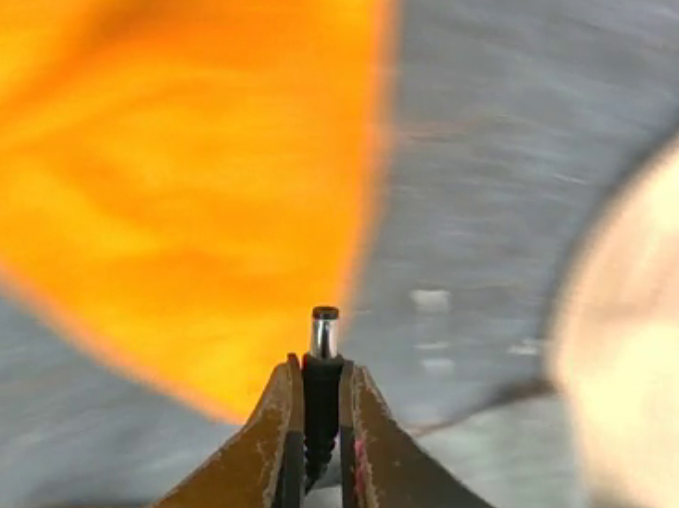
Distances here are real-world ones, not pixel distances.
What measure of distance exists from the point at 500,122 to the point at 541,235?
4.4 centimetres

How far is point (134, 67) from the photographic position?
7.42 inches

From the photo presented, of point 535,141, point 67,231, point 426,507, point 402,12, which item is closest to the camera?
point 426,507

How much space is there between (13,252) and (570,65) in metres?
0.187

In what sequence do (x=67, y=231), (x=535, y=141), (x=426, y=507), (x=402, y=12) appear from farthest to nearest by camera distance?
1. (x=535, y=141)
2. (x=402, y=12)
3. (x=67, y=231)
4. (x=426, y=507)

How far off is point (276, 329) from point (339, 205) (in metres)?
0.042

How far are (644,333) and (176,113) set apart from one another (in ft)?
0.568

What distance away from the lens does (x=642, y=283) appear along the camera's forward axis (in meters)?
0.254

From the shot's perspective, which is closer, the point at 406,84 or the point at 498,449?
the point at 406,84

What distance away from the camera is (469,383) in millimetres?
259

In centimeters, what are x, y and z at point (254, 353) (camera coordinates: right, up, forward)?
(-2.6, -3.0, 21.8)

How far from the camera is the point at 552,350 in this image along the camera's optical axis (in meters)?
0.266

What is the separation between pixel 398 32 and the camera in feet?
0.733

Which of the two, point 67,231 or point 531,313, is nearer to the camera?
point 67,231

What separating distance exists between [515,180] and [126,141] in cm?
12.9

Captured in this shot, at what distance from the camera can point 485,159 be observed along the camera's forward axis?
24.3cm

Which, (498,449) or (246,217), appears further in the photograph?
(498,449)

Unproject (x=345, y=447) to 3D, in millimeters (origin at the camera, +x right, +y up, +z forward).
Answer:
(1, -27, 99)

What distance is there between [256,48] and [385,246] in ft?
0.251

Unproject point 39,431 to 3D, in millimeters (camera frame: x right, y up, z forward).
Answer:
(-88, -52, 208)

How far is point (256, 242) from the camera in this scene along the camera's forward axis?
8.21 inches

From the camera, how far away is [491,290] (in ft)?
0.836

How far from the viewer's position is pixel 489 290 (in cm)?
25.4
